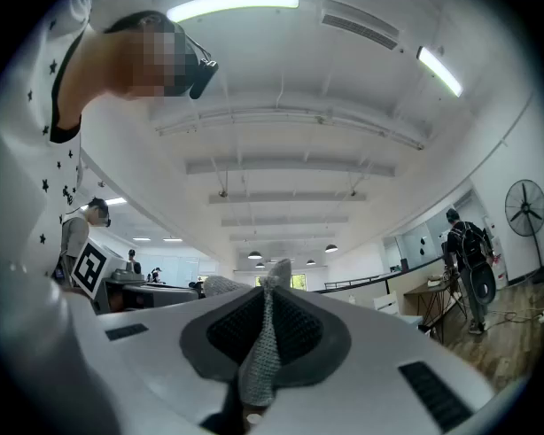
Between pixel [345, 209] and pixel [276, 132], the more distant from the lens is pixel [345, 209].
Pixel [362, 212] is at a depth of 15.3 ft.
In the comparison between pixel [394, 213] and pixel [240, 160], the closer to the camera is pixel [240, 160].
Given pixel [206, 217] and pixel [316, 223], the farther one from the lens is pixel [316, 223].
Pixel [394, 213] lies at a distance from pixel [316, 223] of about 9.5 ft.
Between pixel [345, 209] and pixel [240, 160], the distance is 13.9 ft.
